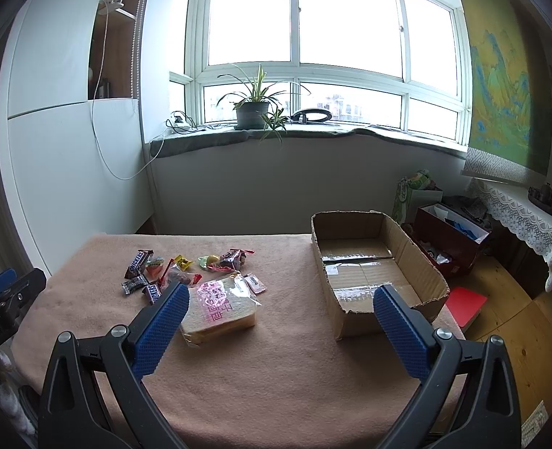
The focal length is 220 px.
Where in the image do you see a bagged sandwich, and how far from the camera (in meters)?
(220, 311), 0.256 meters

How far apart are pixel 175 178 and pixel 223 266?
64.6cm

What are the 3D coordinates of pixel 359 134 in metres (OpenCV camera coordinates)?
(0.329, -0.357, 0.793)

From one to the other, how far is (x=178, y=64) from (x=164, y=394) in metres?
1.652

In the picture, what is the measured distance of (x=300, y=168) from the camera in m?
0.853

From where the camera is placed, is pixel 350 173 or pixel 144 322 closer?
pixel 144 322

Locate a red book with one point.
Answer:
(467, 304)

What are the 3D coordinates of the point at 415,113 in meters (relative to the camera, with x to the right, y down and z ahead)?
(1.139, -0.906, 1.399)

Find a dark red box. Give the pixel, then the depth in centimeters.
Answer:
(448, 242), 63.7 centimeters

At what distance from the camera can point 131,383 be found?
42 millimetres

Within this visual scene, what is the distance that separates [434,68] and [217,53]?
1.776 m

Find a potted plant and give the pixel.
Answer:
(253,108)

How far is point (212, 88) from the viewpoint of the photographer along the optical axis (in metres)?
1.353

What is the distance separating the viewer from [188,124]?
1097 mm

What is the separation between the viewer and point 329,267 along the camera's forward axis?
38.8 cm

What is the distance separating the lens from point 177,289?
98 mm

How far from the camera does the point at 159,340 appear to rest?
0.075 meters

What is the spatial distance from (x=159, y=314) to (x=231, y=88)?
1.652 m

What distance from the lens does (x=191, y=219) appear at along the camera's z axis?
94.2cm

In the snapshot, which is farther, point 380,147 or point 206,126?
point 206,126

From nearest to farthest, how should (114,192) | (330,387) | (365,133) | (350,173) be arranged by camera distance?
1. (330,387)
2. (114,192)
3. (365,133)
4. (350,173)
